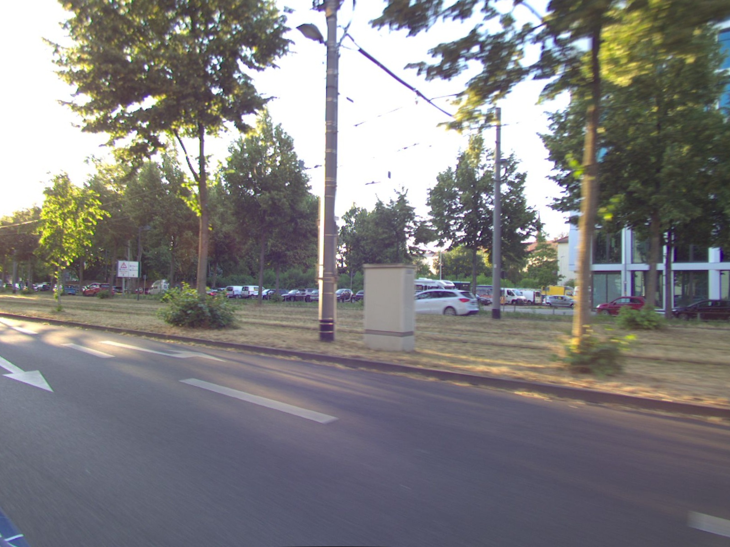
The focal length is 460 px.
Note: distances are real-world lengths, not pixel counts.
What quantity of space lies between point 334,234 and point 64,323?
1106cm

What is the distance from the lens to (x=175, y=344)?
10.7 metres

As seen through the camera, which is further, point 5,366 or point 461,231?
point 461,231

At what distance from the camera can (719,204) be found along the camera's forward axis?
73.9 ft

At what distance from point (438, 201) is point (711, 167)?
16.6 metres

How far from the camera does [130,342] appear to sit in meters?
11.2

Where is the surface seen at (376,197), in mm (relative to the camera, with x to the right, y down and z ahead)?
(505, -3425, 21108)

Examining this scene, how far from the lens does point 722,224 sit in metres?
23.7

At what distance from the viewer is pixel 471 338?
41.5 feet

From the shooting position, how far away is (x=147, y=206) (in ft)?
99.1

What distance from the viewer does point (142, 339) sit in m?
11.7

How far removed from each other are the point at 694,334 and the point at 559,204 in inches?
242

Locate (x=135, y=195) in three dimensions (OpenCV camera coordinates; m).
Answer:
(-15.78, -5.21, 30.46)

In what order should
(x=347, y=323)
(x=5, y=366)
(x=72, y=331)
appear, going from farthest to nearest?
1. (x=347, y=323)
2. (x=72, y=331)
3. (x=5, y=366)

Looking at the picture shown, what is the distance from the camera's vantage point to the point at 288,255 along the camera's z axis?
44032 mm

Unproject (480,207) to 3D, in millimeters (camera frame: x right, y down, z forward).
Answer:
(7548, -4248, 30335)

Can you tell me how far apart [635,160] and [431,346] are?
10041 millimetres

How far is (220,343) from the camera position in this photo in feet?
32.9

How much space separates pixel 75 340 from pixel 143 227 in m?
24.4

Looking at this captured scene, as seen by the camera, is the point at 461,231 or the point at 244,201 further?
the point at 461,231

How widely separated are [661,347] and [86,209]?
66.8 feet

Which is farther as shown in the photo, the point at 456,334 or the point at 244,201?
the point at 244,201

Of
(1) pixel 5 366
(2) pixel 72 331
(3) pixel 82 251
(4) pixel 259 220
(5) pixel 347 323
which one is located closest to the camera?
(1) pixel 5 366
